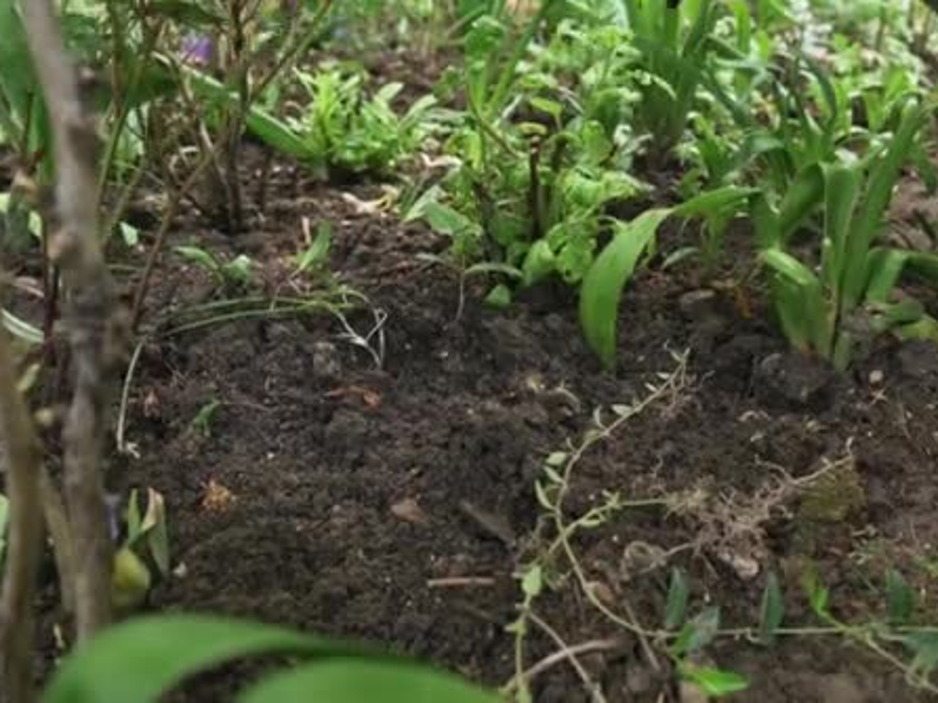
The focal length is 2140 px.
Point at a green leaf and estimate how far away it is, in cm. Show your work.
Location: (613, 283)
Edges: (592, 348), (646, 211)
Span in pixels = √((646 - 592)² + (348 - 211)²) = 147 px
Actual span ≈ 12.1 cm
Depth = focal length · actual span / span in pixels = 2140 · 12.1 / 147 = 176.1 cm
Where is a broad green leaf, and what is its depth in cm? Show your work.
Location: (878, 201)
Edges: (844, 299), (913, 106)
Span in pixels = √((913 - 844)² + (299 - 106)²) = 205 px
Actual span ≈ 16.8 cm
Depth = focal length · actual span / span in pixels = 2140 · 16.8 / 205 = 175.4 cm
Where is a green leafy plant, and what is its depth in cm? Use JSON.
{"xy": [857, 255], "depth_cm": 177.0}
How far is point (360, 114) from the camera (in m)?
2.058
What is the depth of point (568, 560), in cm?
155.7
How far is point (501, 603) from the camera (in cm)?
152.2
